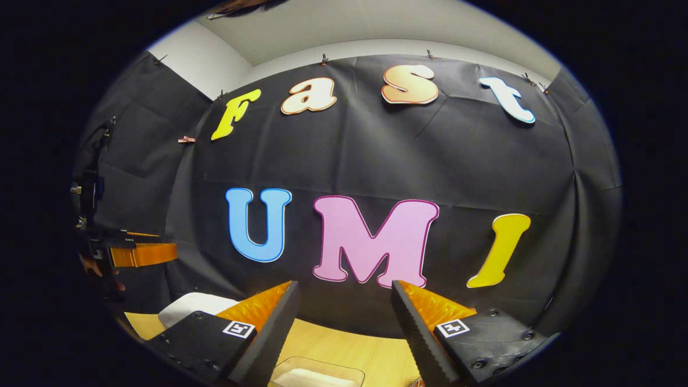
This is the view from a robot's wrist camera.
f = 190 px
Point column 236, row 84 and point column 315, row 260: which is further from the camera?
Point column 236, row 84 lies farther out.

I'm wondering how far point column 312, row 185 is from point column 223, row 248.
They're about 51.2 centimeters apart.

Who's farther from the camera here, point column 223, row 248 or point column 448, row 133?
The more distant is point column 223, row 248.

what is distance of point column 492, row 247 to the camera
The depth is 40.2 centimeters.

